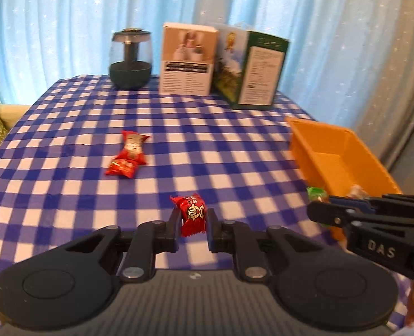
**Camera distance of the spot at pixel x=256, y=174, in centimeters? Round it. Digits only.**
34

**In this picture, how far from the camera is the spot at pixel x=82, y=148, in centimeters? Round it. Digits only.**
31

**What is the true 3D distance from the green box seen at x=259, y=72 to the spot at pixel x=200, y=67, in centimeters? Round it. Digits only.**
15

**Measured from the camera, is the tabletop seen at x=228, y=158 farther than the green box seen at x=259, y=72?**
No.

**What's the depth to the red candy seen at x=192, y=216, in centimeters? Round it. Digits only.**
15

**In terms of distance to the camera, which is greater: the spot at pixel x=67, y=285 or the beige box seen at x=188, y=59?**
beige box seen at x=188, y=59

